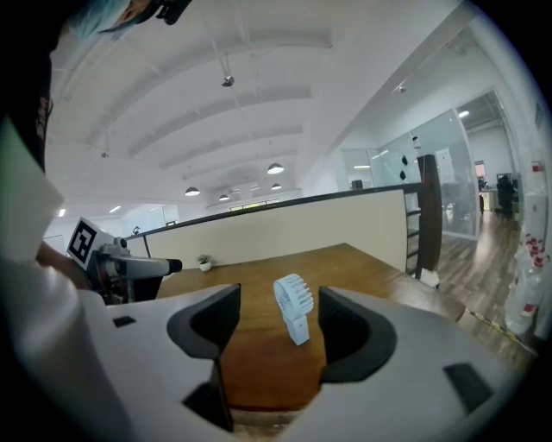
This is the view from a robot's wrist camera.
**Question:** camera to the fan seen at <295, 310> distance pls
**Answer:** about 164 millimeters

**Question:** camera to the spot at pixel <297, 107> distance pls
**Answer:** about 2840 millimeters

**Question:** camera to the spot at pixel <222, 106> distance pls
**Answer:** about 2396 millimeters

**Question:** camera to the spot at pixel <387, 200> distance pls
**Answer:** about 661 millimeters

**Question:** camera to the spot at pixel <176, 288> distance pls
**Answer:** about 448 millimeters

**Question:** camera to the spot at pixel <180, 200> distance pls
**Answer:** about 5242 millimeters

